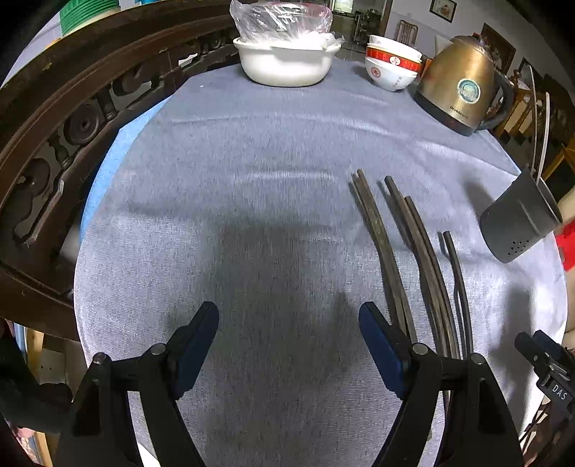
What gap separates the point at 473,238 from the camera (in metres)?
0.180

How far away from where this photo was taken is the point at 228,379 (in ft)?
0.390

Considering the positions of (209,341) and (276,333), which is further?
(276,333)

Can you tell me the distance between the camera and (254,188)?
187mm

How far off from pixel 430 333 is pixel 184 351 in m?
0.167

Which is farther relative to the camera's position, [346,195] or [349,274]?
[346,195]

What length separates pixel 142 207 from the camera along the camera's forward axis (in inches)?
6.72

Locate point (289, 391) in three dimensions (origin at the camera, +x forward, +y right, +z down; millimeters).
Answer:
(118, 1, 91)

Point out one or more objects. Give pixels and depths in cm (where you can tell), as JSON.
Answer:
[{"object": "plastic-wrapped bowl", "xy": [285, 60], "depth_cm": 24.0}, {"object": "grey perforated cylindrical utensil holder", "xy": [518, 223]}, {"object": "brass-coloured electric kettle", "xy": [463, 83]}, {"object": "grey cloth-covered round table", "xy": [251, 179], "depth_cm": 19.1}]

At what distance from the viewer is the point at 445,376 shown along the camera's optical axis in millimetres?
55

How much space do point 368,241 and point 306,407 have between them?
13.2 cm

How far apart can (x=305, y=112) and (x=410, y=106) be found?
244 mm

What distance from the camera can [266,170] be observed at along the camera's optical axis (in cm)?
19.8

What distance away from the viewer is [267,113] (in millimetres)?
248

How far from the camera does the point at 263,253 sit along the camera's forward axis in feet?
0.523

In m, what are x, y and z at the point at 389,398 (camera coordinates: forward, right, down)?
(0.115, 0.072, 0.106)

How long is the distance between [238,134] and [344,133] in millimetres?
126

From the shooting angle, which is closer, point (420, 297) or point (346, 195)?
point (420, 297)
